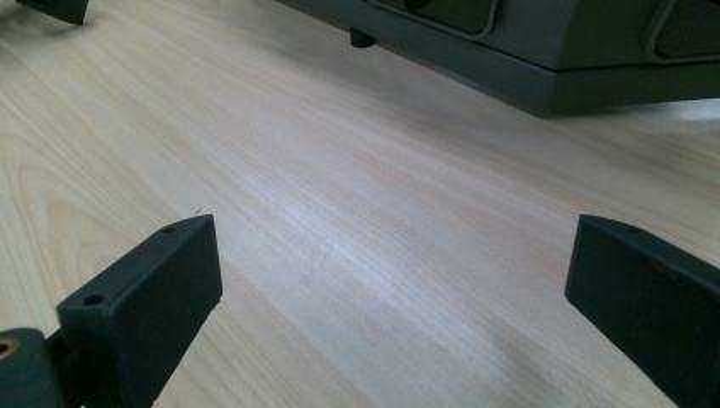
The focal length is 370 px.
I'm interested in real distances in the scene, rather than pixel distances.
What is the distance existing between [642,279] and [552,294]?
0.055 metres

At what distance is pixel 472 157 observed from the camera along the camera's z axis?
165 millimetres

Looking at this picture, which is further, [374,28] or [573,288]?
[374,28]

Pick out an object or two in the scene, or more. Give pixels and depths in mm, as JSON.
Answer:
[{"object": "tray", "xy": [542, 60], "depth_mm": 146}]

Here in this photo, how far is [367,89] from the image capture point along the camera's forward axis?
0.200 meters

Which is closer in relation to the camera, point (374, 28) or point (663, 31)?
point (663, 31)

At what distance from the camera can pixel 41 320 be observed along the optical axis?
0.434 ft

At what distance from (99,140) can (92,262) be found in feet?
0.263

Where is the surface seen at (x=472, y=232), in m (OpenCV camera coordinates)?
(0.043, 0.011, 0.141)

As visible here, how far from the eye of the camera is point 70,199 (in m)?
0.169

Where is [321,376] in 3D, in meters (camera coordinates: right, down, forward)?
(-0.012, 0.053, 0.114)

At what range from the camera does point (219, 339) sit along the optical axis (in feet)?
0.403

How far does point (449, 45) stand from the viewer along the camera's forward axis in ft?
0.573

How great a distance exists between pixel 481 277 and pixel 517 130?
81mm

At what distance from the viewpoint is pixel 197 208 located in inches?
6.26

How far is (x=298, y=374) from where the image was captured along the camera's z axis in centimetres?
11.4

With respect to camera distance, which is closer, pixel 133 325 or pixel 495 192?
pixel 133 325

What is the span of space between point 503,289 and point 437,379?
38 mm
